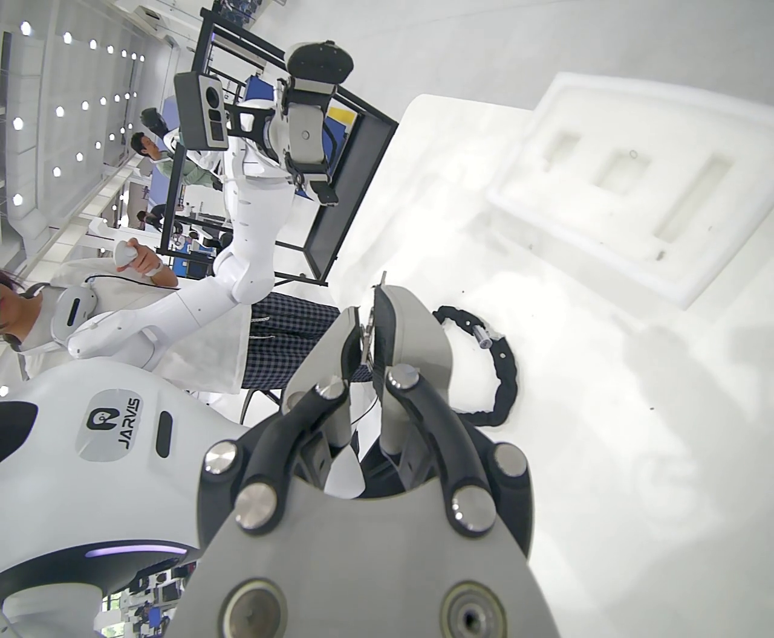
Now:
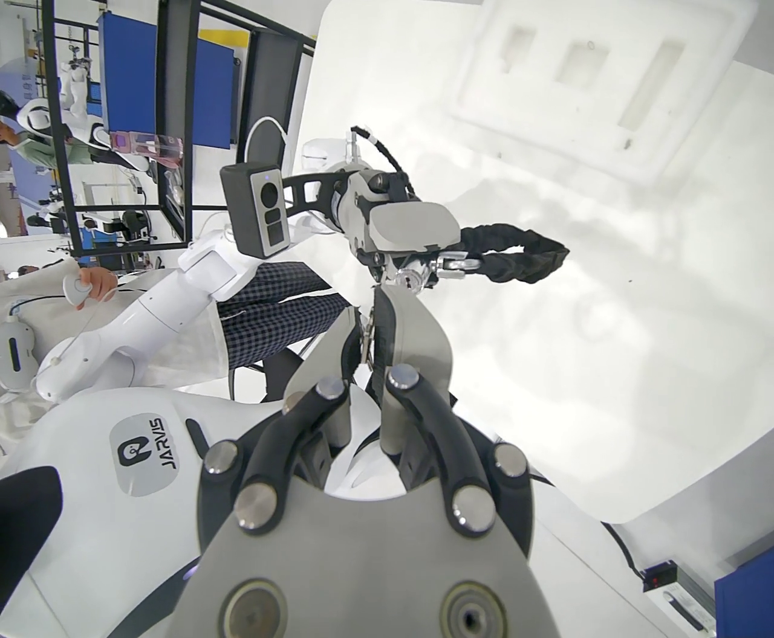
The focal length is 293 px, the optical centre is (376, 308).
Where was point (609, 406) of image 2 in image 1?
[606, 555]
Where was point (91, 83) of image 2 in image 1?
hidden
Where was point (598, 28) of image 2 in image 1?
[642, 140]
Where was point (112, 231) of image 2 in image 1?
[208, 245]
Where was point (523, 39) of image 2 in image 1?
[569, 144]
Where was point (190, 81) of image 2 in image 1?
hidden
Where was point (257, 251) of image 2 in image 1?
moved
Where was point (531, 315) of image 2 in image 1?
[535, 418]
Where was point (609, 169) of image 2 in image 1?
[636, 277]
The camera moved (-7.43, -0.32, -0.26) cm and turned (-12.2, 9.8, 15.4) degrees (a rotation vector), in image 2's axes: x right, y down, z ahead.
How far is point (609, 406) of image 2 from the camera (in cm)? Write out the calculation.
Same point in image 1: (606, 555)
Lens distortion: too large to triangulate
Estimated depth ~ 41.4 cm
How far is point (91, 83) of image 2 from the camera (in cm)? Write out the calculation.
Same point in image 1: hidden, so can't triangulate
Estimated depth ~ 184.5 cm
